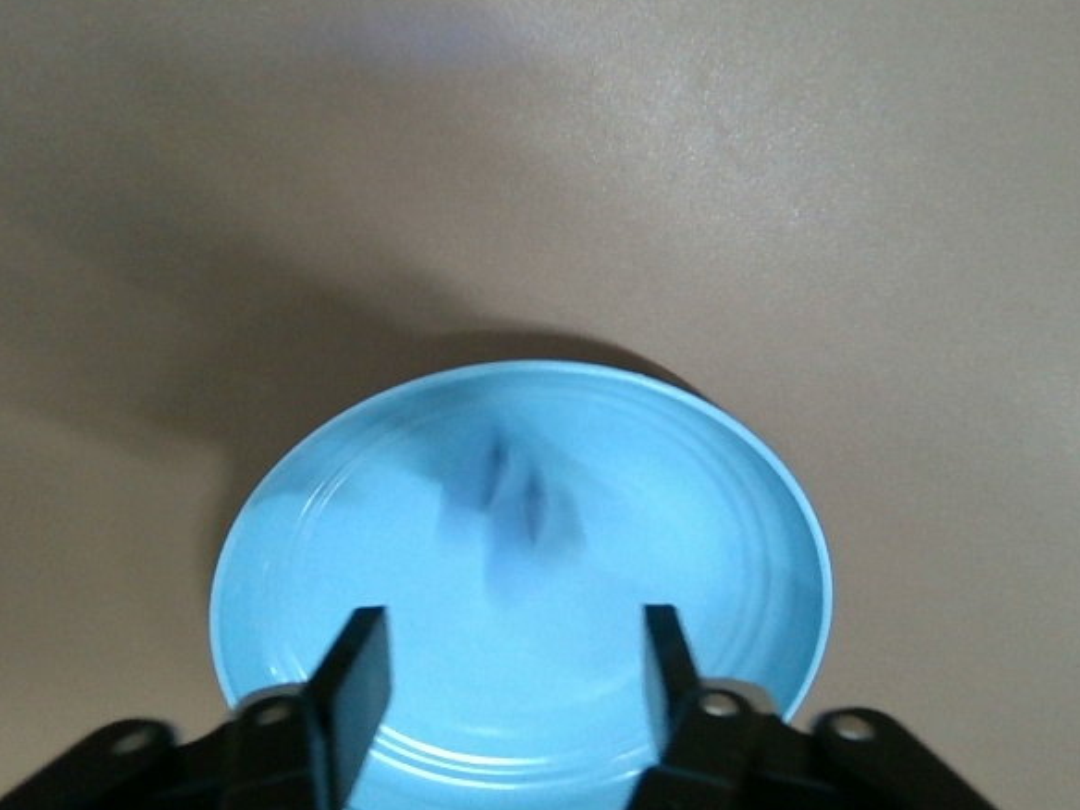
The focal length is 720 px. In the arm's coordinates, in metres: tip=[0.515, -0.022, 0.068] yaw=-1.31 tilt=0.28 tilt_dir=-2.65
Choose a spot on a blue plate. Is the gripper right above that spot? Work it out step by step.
Blue plate: at (511, 505)
Going straight down, the gripper lands at: (511, 491)
Error right in the picture: about 0.000 m
Error up in the picture: about -0.006 m
Picture right, in the arm's axes = (cos(yaw), sin(yaw)) = (cos(-1.31), sin(-1.31)) = (0.258, -0.966)
Picture up, in the arm's axes = (-sin(yaw), cos(yaw)) = (0.966, 0.258)
Move = error right * picture right + error up * picture up = 0.000 * (0.258, -0.966) + (-0.006) * (0.966, 0.258) = (-0.006, -0.002) m
Target = tip + move = (0.515, -0.022) + (-0.006, -0.002) = (0.509, -0.024) m
Length of the move = sqrt((-0.006)^2 + (-0.002)^2) = 0.006 m
Lined up (within 0.02 m)? 0.006 < 0.02, so yes
